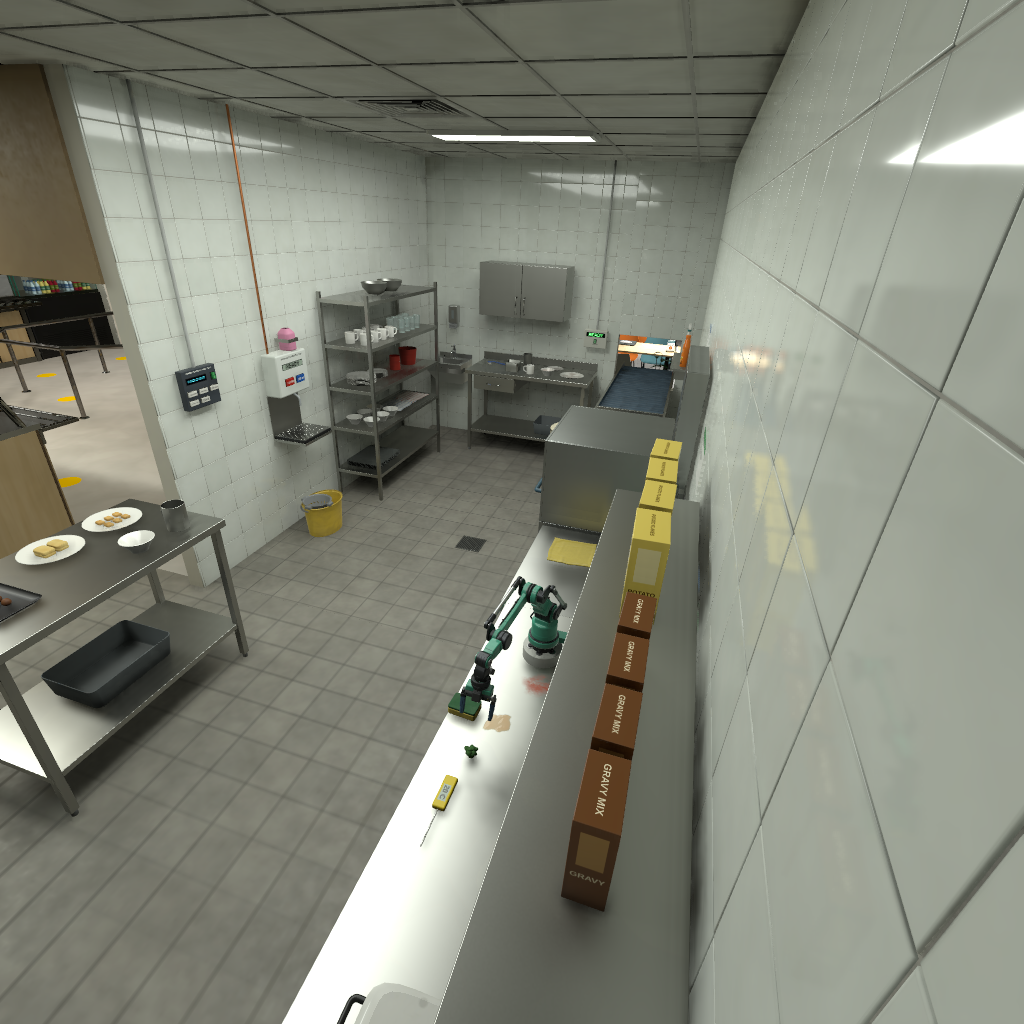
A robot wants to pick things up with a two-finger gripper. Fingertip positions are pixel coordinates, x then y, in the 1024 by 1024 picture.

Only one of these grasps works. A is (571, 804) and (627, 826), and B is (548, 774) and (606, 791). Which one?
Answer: A

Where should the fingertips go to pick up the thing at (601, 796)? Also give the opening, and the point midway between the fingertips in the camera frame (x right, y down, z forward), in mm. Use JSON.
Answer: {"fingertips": [[570, 795], [631, 813]], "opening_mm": 80, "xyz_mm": [117, 384, 721]}

